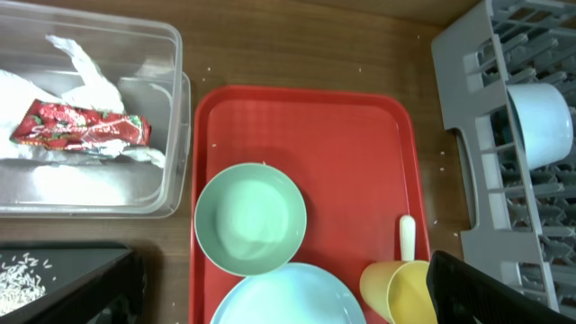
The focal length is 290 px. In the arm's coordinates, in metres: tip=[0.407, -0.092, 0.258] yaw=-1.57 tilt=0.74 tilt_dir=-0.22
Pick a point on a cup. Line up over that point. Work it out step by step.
Cup: pixel (538, 103)
Spot straight below the gripper: (243, 247)
Error right in the image ≈ 0.324 m
Error up in the image ≈ 0.163 m
Image right, in the arm's axes = (cos(yaw), sin(yaw)) = (cos(-1.57), sin(-1.57)) = (0.001, -1.000)
Image up, in the arm's axes = (-sin(yaw), cos(yaw)) = (1.000, 0.001)
Move = error right × image right + error up × image up = 0.324 × (0.001, -1.000) + 0.163 × (1.000, 0.001) = (0.163, -0.324) m
New position = tip + move = (0.407, -0.092) + (0.163, -0.324) = (0.570, -0.416) m
Distance to move = √(0.163² + (-0.324)²) = 0.363 m
Lined up already (within 0.02 m)? 0.363 ≥ 0.02, so no
